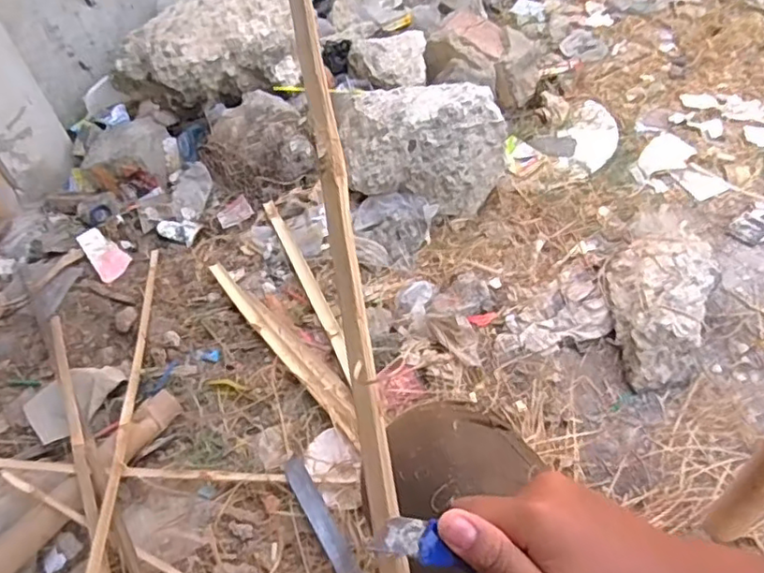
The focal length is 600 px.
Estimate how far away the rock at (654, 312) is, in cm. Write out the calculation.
Opposite edges: (660, 237), (660, 389)
Actual span ~ 25.6 cm
Span in the image = 389 - 237 = 152 px
Depth = focal length * actual span / span in the image = 600 * 25.6 / 152 = 101.1 cm
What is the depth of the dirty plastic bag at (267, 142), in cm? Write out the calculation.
Opposite edges: (205, 146), (312, 146)
Actual span ~ 24.2 cm
Span in the image = 312 - 205 = 107 px
Depth = focal length * actual span / span in the image = 600 * 24.2 / 107 = 135.7 cm
